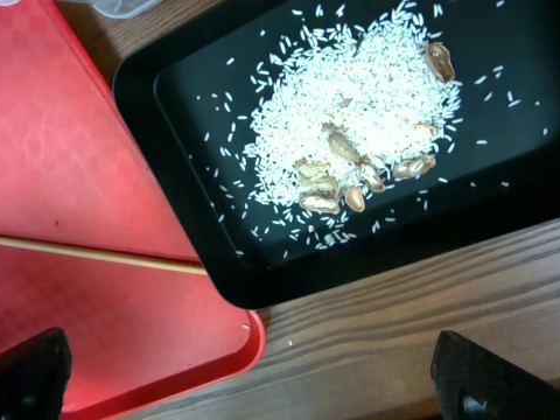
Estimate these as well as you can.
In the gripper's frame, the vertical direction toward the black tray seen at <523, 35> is up.
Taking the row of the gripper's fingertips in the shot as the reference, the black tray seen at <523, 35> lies above it.
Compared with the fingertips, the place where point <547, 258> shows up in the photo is higher.
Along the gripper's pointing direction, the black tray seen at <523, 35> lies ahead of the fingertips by 0.170 metres.
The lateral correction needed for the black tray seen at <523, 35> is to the right.
